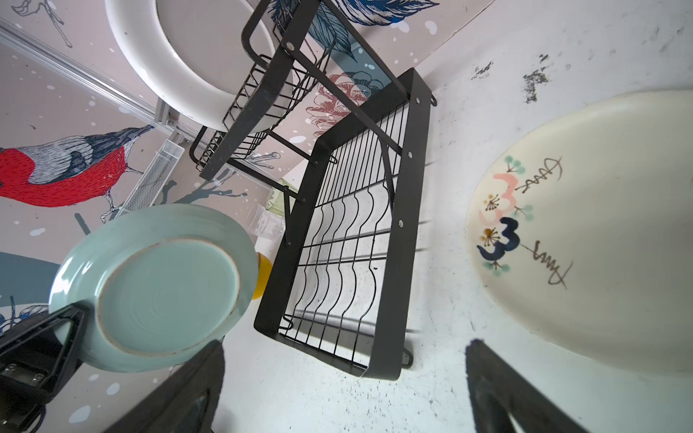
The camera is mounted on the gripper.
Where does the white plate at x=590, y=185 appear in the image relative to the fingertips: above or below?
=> In the image, the white plate at x=590, y=185 is above the fingertips.
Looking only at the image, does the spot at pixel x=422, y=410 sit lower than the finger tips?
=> Yes.
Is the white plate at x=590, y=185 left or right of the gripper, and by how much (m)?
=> To line the gripper up with the white plate at x=590, y=185, it needs to move 0.212 meters to the right.
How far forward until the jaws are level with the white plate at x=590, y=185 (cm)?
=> Counting only the direction the gripper points, the white plate at x=590, y=185 is ahead of the jaw tips by 13.1 centimeters.
